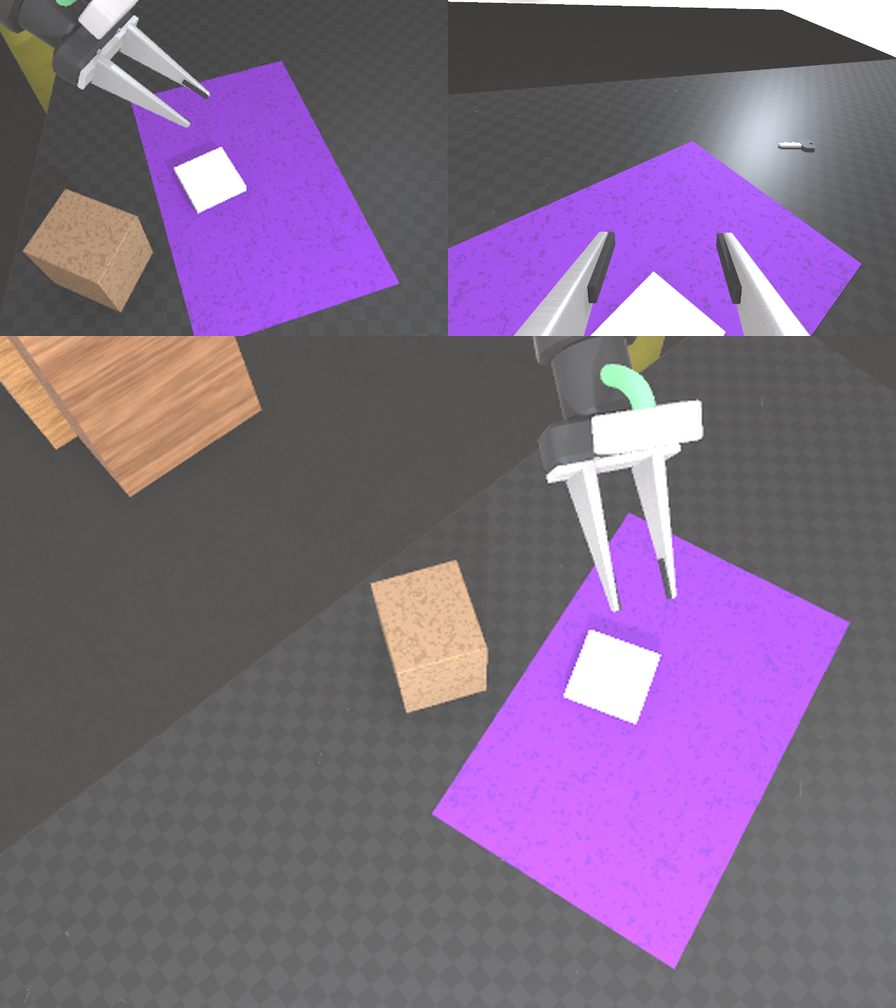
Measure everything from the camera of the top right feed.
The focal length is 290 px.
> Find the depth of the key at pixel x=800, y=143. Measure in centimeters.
38.2 centimeters
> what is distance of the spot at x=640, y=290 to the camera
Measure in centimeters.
20.2 centimeters
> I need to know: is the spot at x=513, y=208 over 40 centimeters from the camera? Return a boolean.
False
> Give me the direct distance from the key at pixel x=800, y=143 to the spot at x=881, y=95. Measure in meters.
0.302 meters
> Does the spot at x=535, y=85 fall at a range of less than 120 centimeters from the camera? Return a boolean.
False
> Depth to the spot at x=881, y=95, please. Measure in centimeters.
55.2 centimeters
